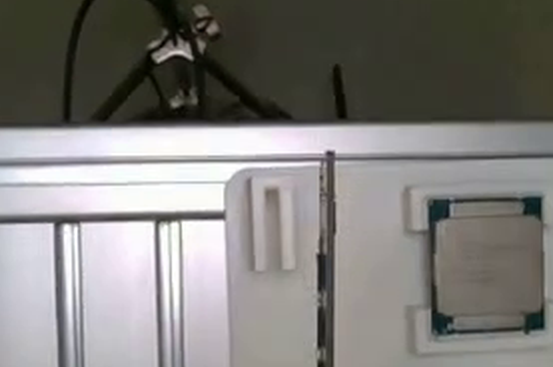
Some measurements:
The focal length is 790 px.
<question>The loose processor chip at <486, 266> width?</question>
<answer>4.4 cm</answer>
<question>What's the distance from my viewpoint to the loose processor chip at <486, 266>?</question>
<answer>29.6 cm</answer>
